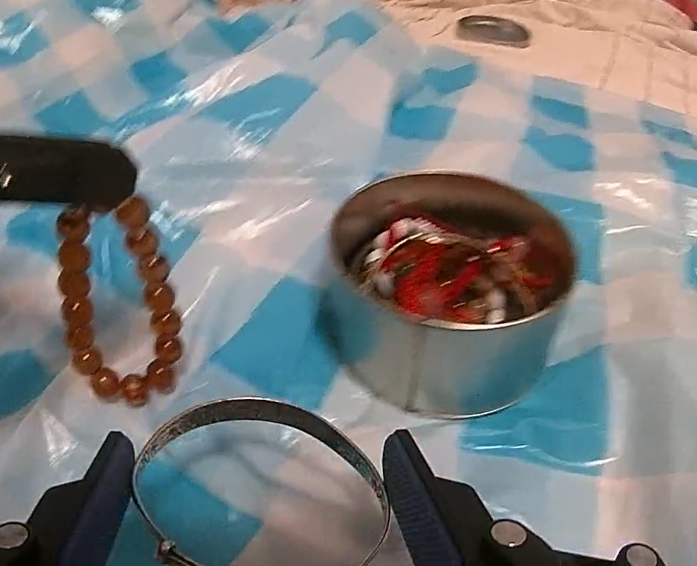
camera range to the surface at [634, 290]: 19.7 cm.
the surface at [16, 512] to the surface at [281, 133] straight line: 21.7 cm.
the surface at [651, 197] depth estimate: 24.9 cm.
